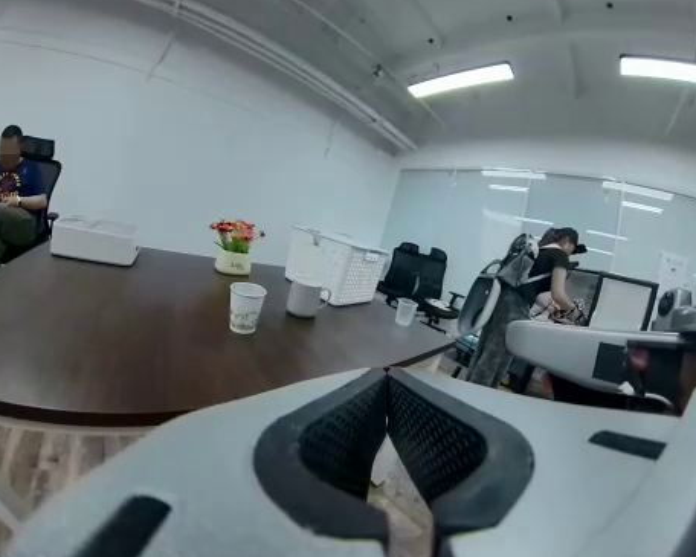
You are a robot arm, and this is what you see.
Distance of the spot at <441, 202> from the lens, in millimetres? Maybe 3046 millimetres.
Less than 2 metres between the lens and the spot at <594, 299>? Yes.
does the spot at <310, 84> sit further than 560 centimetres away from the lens No.
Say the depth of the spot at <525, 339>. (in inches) Its depth is about 4.2 inches.
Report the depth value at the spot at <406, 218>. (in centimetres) Looks like 352.7 centimetres.
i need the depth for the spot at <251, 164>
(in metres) 2.590 metres or so.
